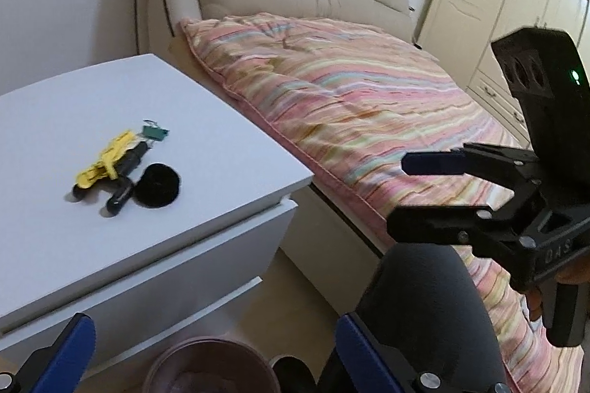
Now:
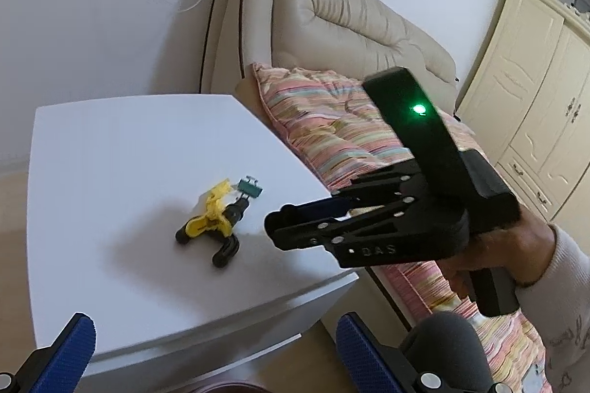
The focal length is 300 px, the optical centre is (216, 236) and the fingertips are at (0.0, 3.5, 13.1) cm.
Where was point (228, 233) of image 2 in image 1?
[115, 176]
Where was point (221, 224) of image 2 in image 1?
[108, 169]
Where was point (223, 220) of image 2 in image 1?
[109, 164]
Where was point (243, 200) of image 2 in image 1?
[142, 144]
